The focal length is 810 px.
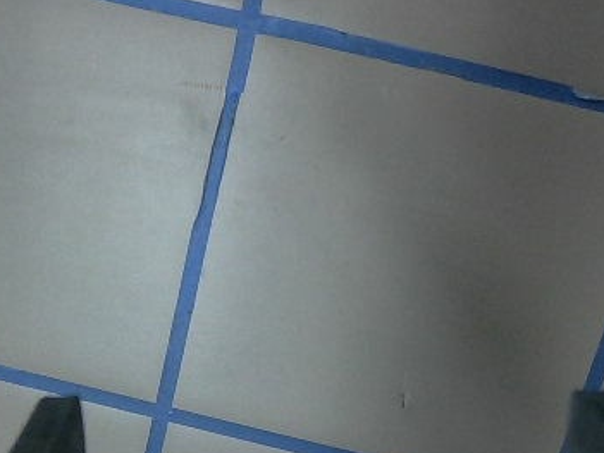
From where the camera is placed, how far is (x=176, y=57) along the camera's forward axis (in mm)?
429

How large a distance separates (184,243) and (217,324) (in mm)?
52

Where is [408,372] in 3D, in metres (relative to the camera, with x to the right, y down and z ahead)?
(0.062, 0.085, 0.473)

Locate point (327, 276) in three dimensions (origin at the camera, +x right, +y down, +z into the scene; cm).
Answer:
(1.4, 2.8, 45.9)

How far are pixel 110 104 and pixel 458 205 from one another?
0.199 meters

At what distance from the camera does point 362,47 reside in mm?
426

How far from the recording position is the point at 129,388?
0.480 m

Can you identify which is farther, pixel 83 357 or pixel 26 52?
pixel 83 357

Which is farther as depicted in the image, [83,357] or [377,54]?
[83,357]

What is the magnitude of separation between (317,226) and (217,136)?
2.94 inches

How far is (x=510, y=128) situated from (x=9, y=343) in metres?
0.313

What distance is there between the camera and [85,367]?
1.564 feet

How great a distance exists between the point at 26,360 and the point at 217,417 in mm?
119

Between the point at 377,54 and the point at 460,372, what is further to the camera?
the point at 460,372

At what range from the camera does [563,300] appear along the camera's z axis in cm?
46.0

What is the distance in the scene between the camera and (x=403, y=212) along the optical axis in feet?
1.472

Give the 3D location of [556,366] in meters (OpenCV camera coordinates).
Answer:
(0.146, 0.080, 0.470)

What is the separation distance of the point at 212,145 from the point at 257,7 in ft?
0.254

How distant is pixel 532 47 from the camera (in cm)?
42.4

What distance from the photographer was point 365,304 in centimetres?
46.3

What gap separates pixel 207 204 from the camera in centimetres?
44.9
